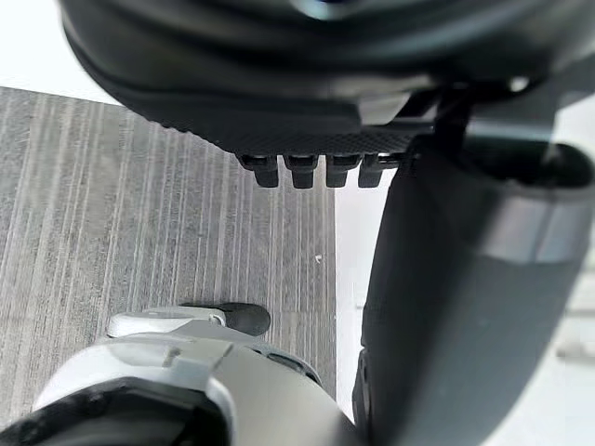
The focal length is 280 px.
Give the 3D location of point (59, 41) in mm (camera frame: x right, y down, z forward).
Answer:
(-424, -332, 456)

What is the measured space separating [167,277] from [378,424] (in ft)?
1.960

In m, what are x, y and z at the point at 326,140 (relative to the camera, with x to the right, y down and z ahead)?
(0.004, -0.023, 0.067)

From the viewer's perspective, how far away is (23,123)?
542 millimetres

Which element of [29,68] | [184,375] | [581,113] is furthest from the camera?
[29,68]

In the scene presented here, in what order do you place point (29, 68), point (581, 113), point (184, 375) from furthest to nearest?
point (29, 68), point (581, 113), point (184, 375)

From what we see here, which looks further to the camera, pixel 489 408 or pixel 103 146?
pixel 103 146

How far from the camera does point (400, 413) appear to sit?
6.5 cm

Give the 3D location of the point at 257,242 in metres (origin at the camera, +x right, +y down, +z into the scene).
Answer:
(-0.125, 0.011, 0.649)

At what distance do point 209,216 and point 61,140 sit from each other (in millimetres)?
322

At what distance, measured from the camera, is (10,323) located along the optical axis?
49.3 cm

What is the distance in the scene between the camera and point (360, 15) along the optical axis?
0.039 meters

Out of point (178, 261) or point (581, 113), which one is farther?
point (178, 261)

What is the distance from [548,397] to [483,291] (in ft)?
0.980

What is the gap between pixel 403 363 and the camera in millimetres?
60

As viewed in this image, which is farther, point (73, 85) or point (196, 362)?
point (73, 85)

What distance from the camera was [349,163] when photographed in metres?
0.107

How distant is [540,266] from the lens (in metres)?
0.045

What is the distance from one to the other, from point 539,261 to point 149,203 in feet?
2.190

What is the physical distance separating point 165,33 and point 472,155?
0.176 feet

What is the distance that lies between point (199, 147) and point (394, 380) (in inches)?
27.49

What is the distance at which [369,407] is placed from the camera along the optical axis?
0.073 metres

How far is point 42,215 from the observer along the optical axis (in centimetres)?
52.6
